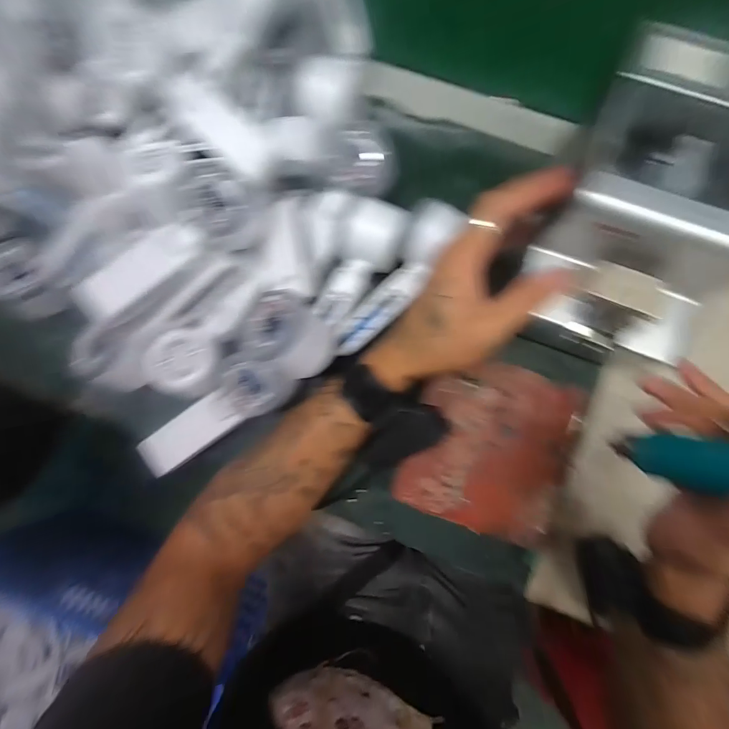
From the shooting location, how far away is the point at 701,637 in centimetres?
26.7

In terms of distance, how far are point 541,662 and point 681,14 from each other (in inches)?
44.62

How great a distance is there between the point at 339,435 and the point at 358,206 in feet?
0.653

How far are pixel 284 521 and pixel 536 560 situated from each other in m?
0.234

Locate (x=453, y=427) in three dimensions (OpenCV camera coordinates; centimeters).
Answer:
(7.7, 5.5, 32.9)

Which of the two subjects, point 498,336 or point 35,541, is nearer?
point 498,336

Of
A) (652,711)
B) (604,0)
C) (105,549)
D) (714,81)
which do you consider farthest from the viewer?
(105,549)

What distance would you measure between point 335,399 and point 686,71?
0.301 m

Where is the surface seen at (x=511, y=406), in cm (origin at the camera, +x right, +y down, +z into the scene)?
(12.5, 3.6, 32.4)

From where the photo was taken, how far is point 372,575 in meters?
0.475

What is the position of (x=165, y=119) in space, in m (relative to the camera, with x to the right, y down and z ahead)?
(-0.173, -0.213, 0.332)

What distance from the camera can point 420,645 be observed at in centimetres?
43.0

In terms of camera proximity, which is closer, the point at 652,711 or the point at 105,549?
the point at 652,711

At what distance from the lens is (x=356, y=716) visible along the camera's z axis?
0.859ft

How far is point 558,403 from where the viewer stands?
1.114 feet

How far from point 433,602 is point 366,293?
37.7cm

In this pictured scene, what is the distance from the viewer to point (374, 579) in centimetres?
47.3

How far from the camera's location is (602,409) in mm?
348

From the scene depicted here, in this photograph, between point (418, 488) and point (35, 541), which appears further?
point (35, 541)

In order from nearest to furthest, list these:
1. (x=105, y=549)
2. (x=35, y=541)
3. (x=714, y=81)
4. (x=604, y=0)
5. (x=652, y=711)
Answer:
1. (x=714, y=81)
2. (x=652, y=711)
3. (x=604, y=0)
4. (x=35, y=541)
5. (x=105, y=549)

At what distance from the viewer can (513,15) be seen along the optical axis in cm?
48.5

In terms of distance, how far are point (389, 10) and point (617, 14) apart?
0.277 meters

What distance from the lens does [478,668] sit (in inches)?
16.96
